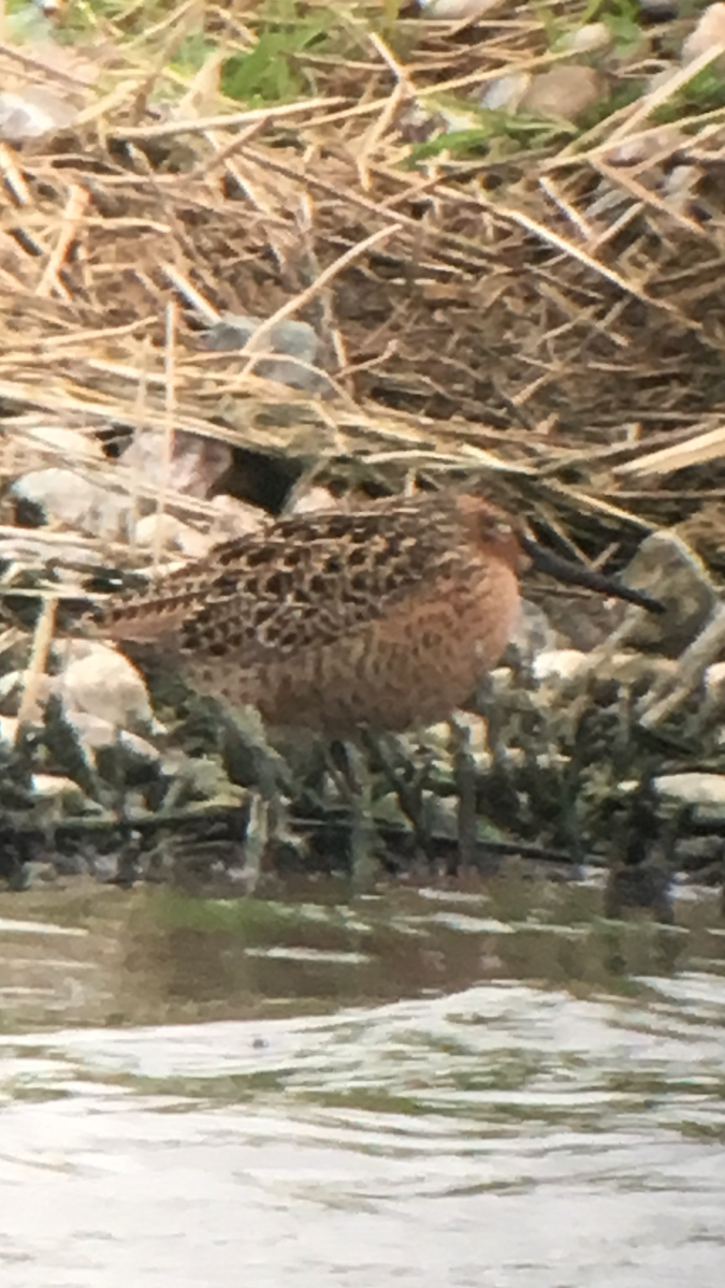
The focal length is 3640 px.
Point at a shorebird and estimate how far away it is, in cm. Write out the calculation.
Pixel: (346, 611)
Opposite edges: (95, 630), (648, 595)
Size in pixels = sqrt((648 - 95)**2 + (630 - 595)**2) = 554 px
Actual size ~ 20.8 cm
Distance from the camera = focal length * actual size / size in pixels = 3640 * 20.8 / 554 = 136.7 cm
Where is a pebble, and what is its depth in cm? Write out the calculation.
Pixel: (273, 342)
Opposite edges: (214, 323), (327, 381)
Size in pixels = sqrt((327 - 214)**2 + (381 - 323)**2) = 127 px
Actual size ~ 5.8 cm
Distance from the camera = focal length * actual size / size in pixels = 3640 * 5.8 / 127 = 166.2 cm
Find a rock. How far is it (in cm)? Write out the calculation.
Pixel: (673, 591)
Opposite edges: (667, 532), (672, 656)
Size in pixels = sqrt((672 - 667)**2 + (656 - 532)**2) = 124 px
Actual size ~ 4.9 cm
Distance from the camera = focal length * actual size / size in pixels = 3640 * 4.9 / 124 = 143.8 cm
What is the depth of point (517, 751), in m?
1.358
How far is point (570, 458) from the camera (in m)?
1.571
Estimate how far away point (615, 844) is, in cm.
130.0
